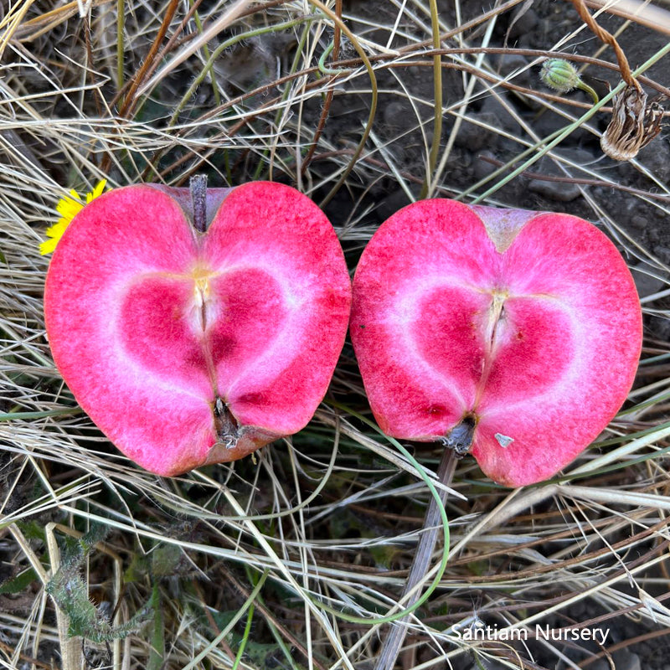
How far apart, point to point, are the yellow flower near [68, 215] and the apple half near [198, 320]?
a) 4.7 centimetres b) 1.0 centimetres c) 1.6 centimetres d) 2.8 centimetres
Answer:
a
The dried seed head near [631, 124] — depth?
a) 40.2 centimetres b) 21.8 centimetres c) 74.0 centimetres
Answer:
b
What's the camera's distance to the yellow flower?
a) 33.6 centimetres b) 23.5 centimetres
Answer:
b
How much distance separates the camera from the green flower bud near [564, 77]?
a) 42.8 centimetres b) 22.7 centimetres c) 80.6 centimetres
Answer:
b
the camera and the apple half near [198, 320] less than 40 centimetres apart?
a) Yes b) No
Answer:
a
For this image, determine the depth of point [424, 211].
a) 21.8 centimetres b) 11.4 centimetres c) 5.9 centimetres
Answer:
a
